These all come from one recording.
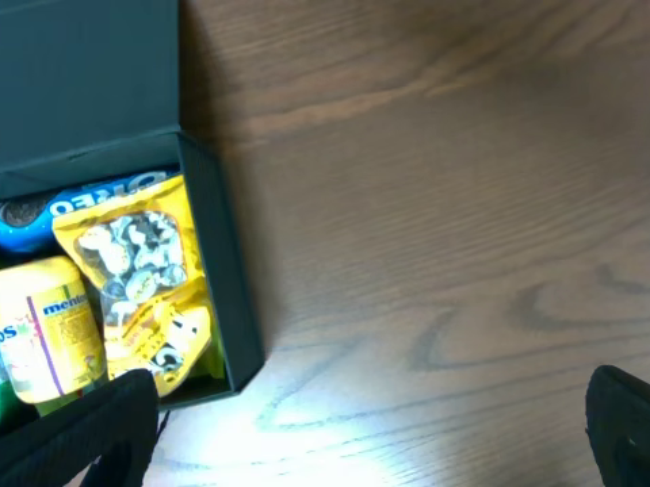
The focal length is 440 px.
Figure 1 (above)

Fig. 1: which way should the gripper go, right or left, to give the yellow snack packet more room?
right
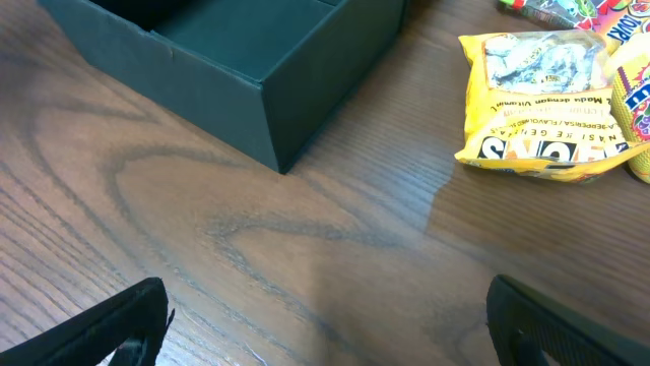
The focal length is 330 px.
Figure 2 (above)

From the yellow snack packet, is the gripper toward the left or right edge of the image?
left
